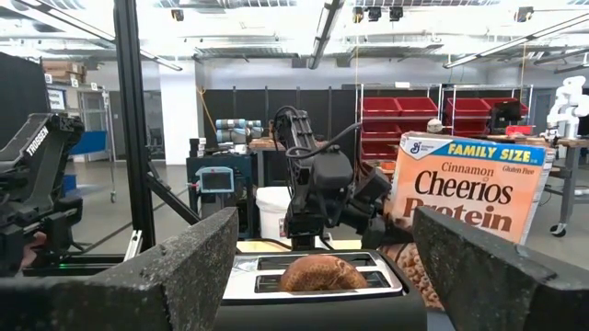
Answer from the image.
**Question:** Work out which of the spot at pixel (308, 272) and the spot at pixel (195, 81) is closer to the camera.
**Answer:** spot at pixel (308, 272)

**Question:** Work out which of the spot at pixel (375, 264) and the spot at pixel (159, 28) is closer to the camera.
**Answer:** spot at pixel (375, 264)

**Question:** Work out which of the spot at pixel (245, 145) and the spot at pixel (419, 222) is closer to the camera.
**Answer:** spot at pixel (419, 222)

